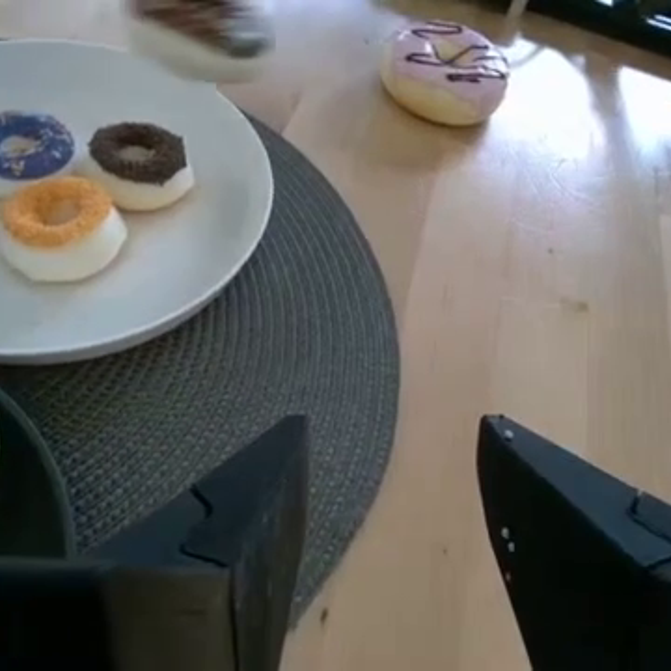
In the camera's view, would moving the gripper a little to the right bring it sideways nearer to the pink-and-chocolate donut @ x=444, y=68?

yes

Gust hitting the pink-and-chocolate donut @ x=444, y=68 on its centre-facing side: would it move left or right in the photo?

right

